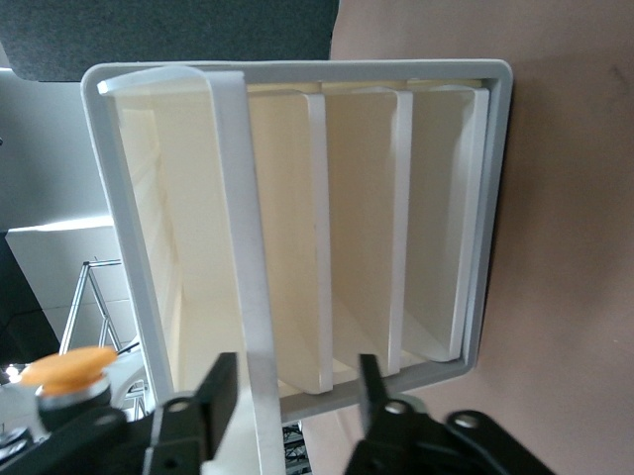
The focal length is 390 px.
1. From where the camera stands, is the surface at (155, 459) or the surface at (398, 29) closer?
The surface at (155, 459).
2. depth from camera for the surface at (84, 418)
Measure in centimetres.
10.8 cm.
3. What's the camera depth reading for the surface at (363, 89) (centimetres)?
27.4 cm.
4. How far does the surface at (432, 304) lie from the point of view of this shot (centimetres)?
39.8 cm.
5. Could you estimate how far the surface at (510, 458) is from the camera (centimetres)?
9.2 cm.
